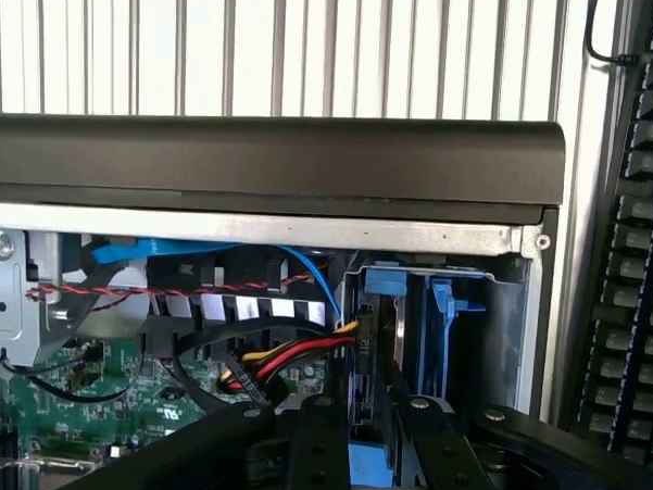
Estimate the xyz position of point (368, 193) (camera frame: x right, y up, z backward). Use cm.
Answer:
(1.5, 1.8, -15.3)

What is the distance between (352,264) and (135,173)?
0.093 meters

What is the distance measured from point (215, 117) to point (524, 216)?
0.120 m

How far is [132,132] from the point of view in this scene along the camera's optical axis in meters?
0.167

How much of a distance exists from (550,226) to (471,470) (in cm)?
10.0

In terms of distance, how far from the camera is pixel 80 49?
1.156 ft

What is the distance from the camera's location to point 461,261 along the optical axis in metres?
0.170

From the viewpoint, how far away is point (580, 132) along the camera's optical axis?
30.7cm

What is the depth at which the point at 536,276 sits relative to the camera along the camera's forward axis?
0.150 meters

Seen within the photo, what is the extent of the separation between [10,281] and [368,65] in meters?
0.283

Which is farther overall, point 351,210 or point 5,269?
point 5,269

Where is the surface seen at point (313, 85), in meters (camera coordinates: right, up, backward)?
(-0.010, 0.123, -0.332)

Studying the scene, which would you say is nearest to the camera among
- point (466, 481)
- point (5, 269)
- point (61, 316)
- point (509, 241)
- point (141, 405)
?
point (466, 481)

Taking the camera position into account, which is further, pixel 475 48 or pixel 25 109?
pixel 25 109

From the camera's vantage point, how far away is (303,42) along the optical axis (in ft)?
1.083

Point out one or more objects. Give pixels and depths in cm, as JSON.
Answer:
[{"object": "disk", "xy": [400, 316], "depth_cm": 18.0}, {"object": "keyboard", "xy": [644, 262], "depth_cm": 27.0}]

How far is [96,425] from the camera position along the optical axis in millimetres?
350

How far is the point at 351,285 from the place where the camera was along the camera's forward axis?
0.582ft
